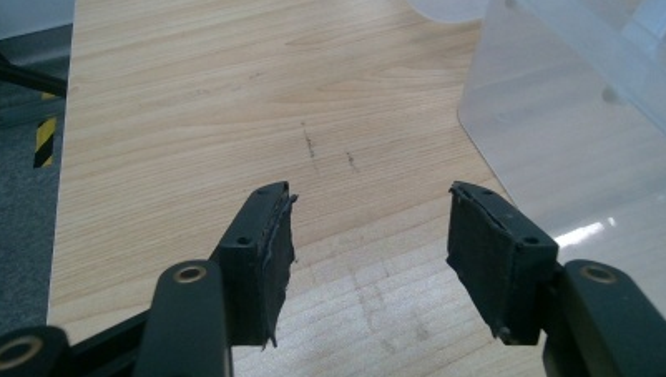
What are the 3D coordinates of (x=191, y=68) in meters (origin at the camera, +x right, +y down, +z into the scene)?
(-0.103, -0.088, 0.264)

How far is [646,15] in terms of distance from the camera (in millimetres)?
106

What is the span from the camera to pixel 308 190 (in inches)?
8.05

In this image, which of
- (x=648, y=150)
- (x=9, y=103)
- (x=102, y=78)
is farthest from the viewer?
(x=9, y=103)

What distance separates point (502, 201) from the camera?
8.7 cm

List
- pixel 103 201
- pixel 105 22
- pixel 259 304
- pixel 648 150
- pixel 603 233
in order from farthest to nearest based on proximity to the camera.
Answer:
pixel 105 22, pixel 103 201, pixel 603 233, pixel 648 150, pixel 259 304

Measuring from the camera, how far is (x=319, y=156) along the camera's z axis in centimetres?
21.7

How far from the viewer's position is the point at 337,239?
0.188 metres

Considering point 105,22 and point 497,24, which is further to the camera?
point 105,22

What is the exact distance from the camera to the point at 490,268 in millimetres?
80

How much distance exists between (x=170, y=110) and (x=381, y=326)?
19.2 cm

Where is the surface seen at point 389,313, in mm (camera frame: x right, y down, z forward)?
(26, 58, 167)

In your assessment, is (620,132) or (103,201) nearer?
(620,132)

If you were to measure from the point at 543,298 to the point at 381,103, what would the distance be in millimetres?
183

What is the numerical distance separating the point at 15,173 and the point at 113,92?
1.008 meters

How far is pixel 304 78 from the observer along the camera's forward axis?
0.827ft

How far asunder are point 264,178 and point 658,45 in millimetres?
175

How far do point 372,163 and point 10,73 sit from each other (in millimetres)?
1225

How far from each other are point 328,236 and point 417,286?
5.1 cm

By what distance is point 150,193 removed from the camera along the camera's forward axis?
20.9 cm

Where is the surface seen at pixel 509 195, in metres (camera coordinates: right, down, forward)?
(0.096, 0.004, 0.195)

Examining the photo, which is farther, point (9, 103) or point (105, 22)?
point (9, 103)

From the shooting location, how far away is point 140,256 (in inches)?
7.42
